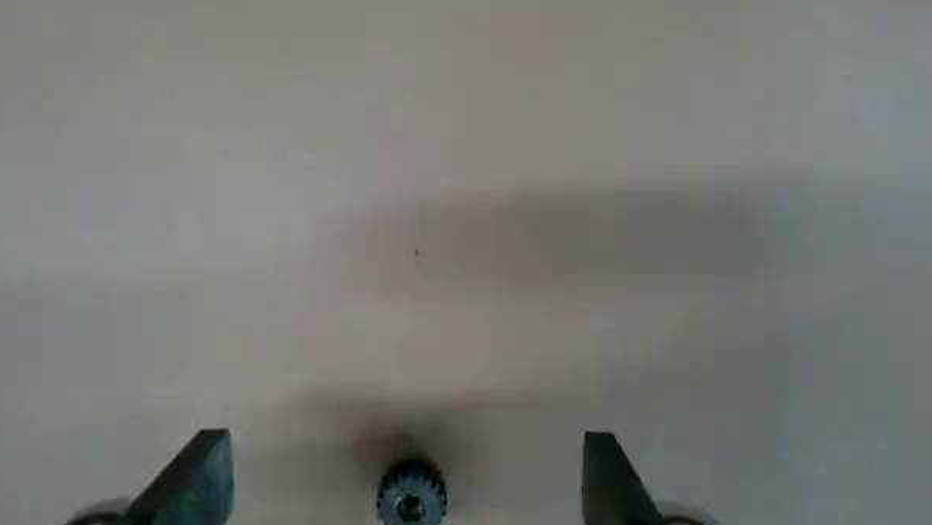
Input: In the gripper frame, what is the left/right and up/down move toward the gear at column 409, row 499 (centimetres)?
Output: Shift 0.2 cm to the left and 3.2 cm down.
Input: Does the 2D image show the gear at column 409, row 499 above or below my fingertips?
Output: The gear at column 409, row 499 appears below the fingertips in the 2D image.
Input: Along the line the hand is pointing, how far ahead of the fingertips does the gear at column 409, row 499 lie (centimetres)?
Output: About 2.7 cm, forward only.
